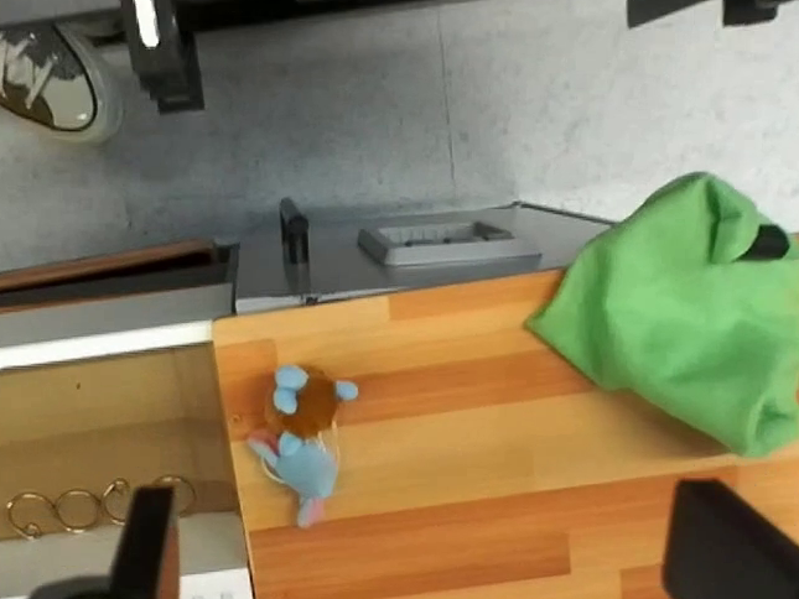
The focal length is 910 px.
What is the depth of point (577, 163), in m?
1.088
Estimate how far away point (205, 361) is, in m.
0.644
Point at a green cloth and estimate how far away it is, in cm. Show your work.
Pixel: (693, 318)
Edge pixels: (600, 235), (798, 389)
Size in the image = √((798 − 600)² + (389 − 235)²) = 251 px
True size ≈ 13.5 cm
Depth = focal length × true size / size in the image = 910 × 13.5 / 251 = 48.9 cm
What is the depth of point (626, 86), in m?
1.062
